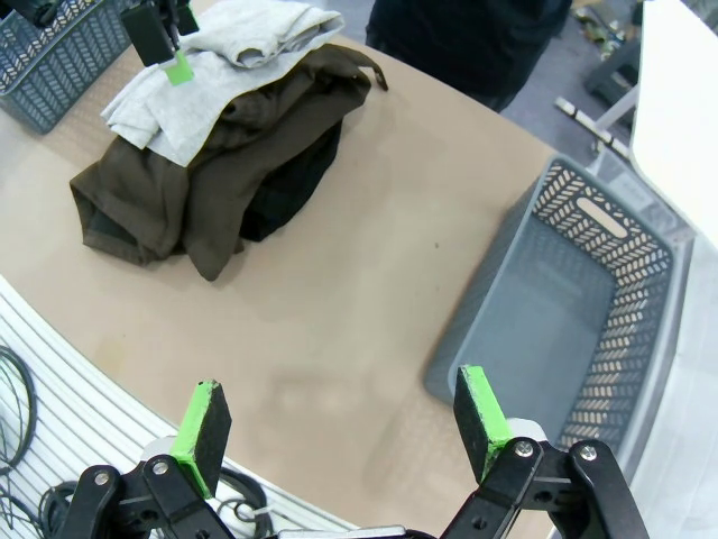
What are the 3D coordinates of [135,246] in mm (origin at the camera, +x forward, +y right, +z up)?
(424, -257, 34)

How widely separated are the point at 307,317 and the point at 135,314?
210 millimetres

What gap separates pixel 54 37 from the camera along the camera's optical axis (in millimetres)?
526

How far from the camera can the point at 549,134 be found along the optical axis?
1688mm

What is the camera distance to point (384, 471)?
1.397ft

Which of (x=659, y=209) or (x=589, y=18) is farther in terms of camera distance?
(x=589, y=18)

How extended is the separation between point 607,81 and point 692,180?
1.51 metres

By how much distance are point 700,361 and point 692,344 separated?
54mm

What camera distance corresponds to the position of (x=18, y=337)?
0.53 metres

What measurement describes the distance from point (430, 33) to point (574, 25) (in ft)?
7.39

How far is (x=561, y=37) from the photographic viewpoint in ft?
6.42

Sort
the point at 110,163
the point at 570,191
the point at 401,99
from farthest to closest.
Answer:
the point at 401,99 > the point at 570,191 > the point at 110,163

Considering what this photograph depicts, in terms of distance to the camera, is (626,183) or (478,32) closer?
(478,32)

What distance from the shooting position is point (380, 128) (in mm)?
539

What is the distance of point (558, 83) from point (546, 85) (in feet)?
0.32

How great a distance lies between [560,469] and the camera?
0.09 metres

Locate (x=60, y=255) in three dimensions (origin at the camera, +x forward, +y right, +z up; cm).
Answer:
(43.9, -39.4, 2.7)

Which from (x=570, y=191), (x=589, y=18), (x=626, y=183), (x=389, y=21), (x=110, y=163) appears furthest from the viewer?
(x=589, y=18)

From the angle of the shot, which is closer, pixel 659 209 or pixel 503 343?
pixel 503 343

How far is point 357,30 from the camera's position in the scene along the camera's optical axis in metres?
1.72

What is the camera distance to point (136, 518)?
0.08 meters

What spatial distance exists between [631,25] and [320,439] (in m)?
3.11

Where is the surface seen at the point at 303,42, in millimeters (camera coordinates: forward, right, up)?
(390, -59, 252)
